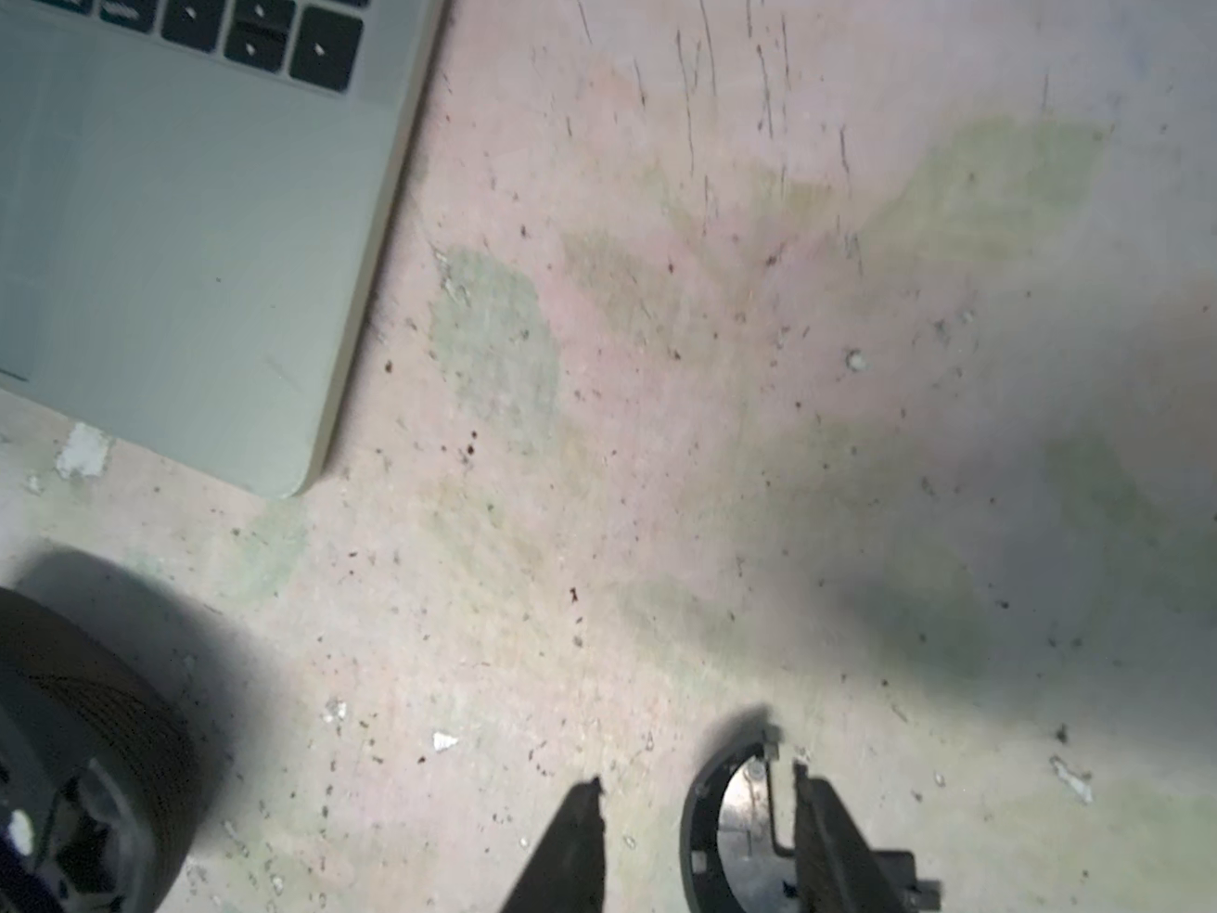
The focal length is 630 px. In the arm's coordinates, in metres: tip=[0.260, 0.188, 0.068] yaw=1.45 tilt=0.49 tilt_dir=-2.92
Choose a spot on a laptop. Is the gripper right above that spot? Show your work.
Laptop: pixel (104, 72)
Spot straight below the gripper: (730, 675)
Offset right in the image ≈ -0.164 m
Offset up in the image ≈ 0.142 m
Image right, in the arm's axes = (cos(yaw), sin(yaw)) = (cos(1.45), sin(1.45)) = (0.121, 0.993)
Image up, in the arm's axes = (-sin(yaw), cos(yaw)) = (-0.993, 0.121)
Move = offset right * image right + offset up * image up = -0.164 * (0.121, 0.993) + 0.142 * (-0.993, 0.121) = (-0.161, -0.146) m
Target = tip + move = (0.260, 0.188) + (-0.161, -0.146) = (0.099, 0.042) m
Length of the move = sqrt((-0.161)^2 + (-0.146)^2) = 0.217 m
Lined up (within 0.02 m)? 0.217 >= 0.02, so no
